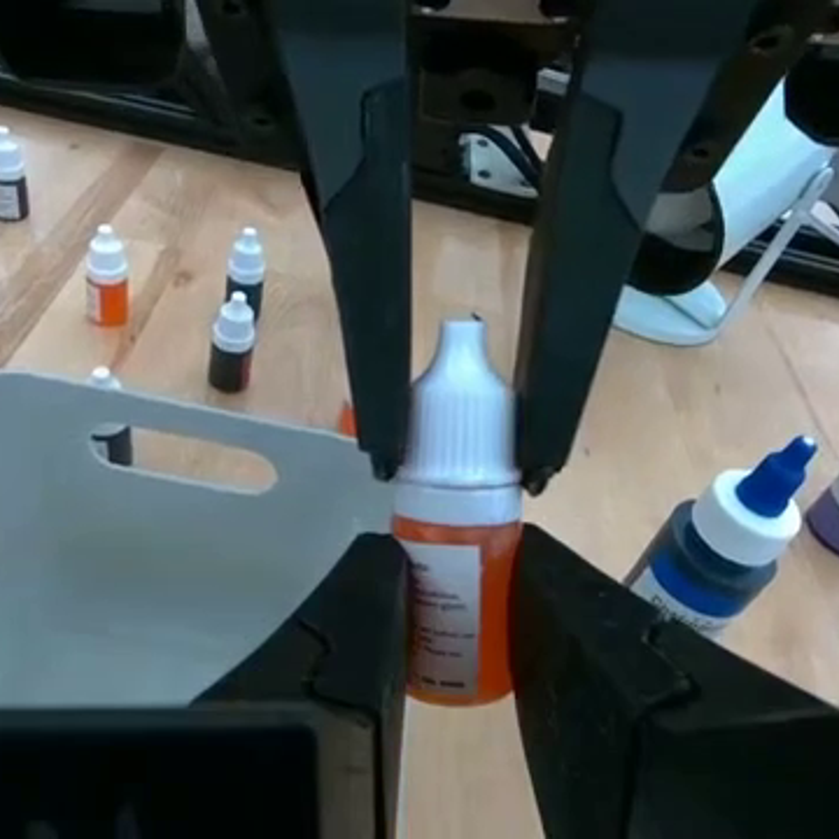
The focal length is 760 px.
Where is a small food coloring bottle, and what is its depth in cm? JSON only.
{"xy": [709, 562], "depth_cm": 22.3}
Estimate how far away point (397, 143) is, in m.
0.096
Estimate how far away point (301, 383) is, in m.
0.360
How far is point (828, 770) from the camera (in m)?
0.040
